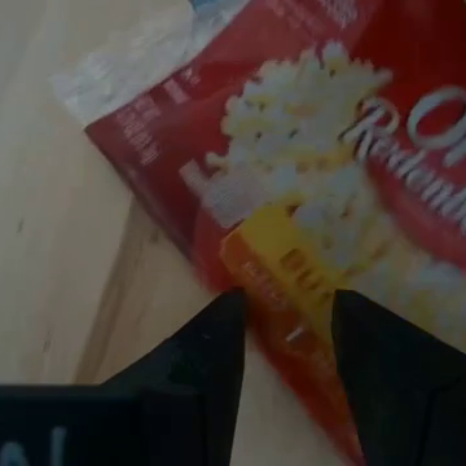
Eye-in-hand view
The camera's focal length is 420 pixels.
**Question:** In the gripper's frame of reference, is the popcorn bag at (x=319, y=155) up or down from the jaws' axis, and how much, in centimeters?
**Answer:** 3.7 cm up

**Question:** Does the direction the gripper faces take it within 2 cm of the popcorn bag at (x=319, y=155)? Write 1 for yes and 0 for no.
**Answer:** 0

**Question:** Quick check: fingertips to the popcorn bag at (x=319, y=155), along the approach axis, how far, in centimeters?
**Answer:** 1.7 cm

